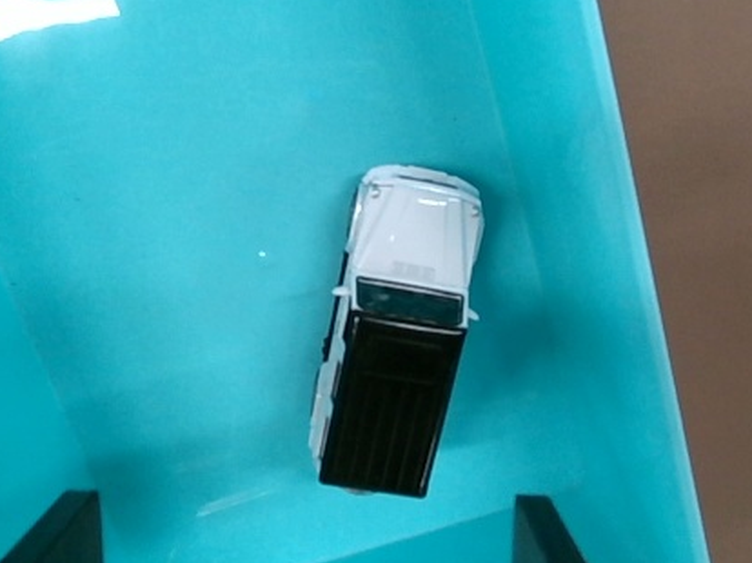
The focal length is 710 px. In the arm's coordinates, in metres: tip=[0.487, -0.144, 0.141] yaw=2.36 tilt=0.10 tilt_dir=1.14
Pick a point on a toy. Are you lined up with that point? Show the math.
Toy: pixel (398, 355)
Going straight down, the gripper lands at: (319, 321)
Gap right in the picture ≈ 0.029 m
Gap up in the picture ≈ 0.002 m
Picture right, in the arm's axes = (cos(yaw), sin(yaw)) = (cos(2.36), sin(2.36)) = (-0.710, 0.704)
Picture up, in the arm's axes = (-sin(yaw), cos(yaw)) = (-0.704, -0.710)
Move = gap right × picture right + gap up × picture up = 0.029 × (-0.710, 0.704) + 0.002 × (-0.704, -0.710) = (-0.022, 0.019) m
Target = tip + move = (0.487, -0.144) + (-0.022, 0.019) = (0.465, -0.125) m
Distance to move = √((-0.022)² + 0.019²) = 0.029 m
Lined up (within 0.02 m)? 0.029 ≥ 0.02, so no
